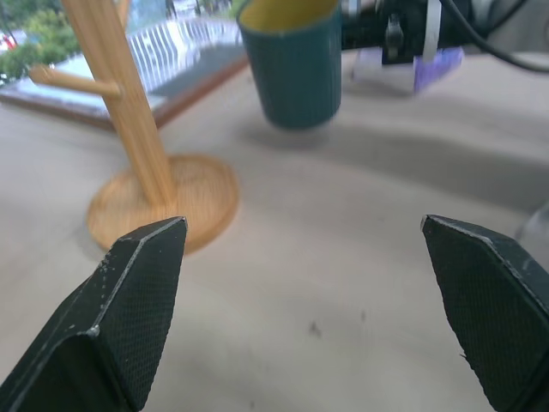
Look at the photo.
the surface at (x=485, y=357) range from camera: 72 millimetres
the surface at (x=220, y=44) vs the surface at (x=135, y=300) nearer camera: The surface at (x=135, y=300)
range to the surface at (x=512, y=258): 67 millimetres
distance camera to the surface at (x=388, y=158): 308 millimetres
